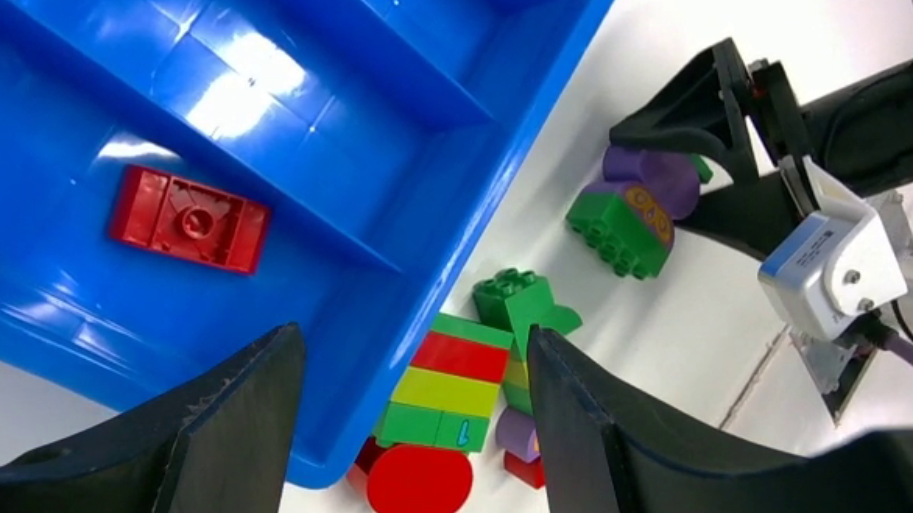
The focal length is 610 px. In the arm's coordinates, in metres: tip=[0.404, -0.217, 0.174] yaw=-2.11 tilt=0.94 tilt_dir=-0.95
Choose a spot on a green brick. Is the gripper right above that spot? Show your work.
Green brick: at (460, 431)
Going straight down, the gripper lands at: (266, 293)
Offset right in the picture: about 0.095 m
Offset up in the picture: about -0.076 m
Picture right, in the arm's axes = (cos(yaw), sin(yaw)) = (cos(-2.11), sin(-2.11)) = (-0.513, -0.858)
Picture up, in the arm's axes = (-sin(yaw), cos(yaw)) = (0.858, -0.513)
Move = offset right * picture right + offset up * picture up = 0.095 * (-0.513, -0.858) + (-0.076) * (0.858, -0.513) = (-0.114, -0.043) m
Target = tip + move = (0.404, -0.217) + (-0.114, -0.043) = (0.290, -0.260) m
Length of the move = sqrt((-0.114)^2 + (-0.043)^2) = 0.122 m
Lined up (within 0.02 m)? 0.122 >= 0.02, so no
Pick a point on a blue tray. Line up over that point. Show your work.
Blue tray: at (349, 60)
Going straight down, the gripper lands at: (266, 293)
Offset right in the picture: about 0.041 m
Offset up in the picture: about 0.113 m
Picture right, in the arm's axes = (cos(yaw), sin(yaw)) = (cos(-2.11), sin(-2.11)) = (-0.513, -0.858)
Picture up, in the arm's axes = (-sin(yaw), cos(yaw)) = (0.858, -0.513)
Move = offset right * picture right + offset up * picture up = 0.041 * (-0.513, -0.858) + 0.113 * (0.858, -0.513) = (0.076, -0.093) m
Target = tip + move = (0.404, -0.217) + (0.076, -0.093) = (0.480, -0.310) m
Length of the move = sqrt(0.076^2 + (-0.093)^2) = 0.120 m
Lined up before the move (within 0.02 m)? 0.120 >= 0.02, so no
